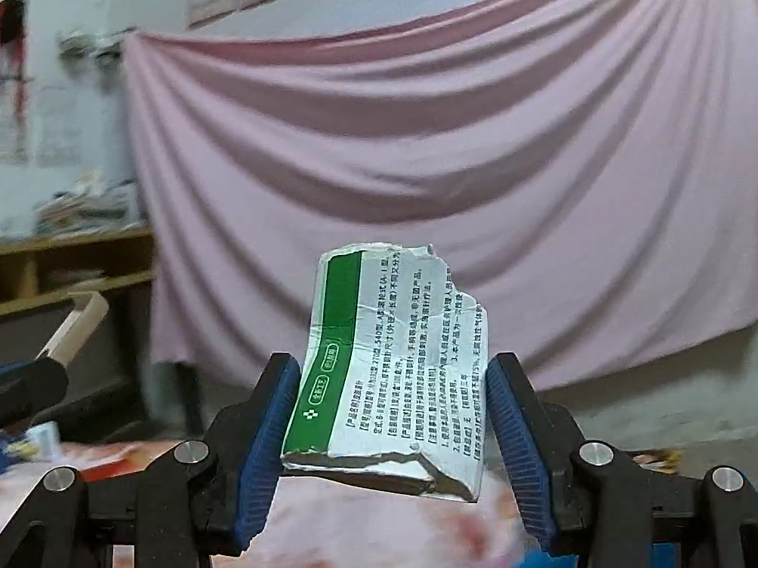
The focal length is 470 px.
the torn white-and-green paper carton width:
46 millimetres
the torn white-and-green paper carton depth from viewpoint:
105 millimetres
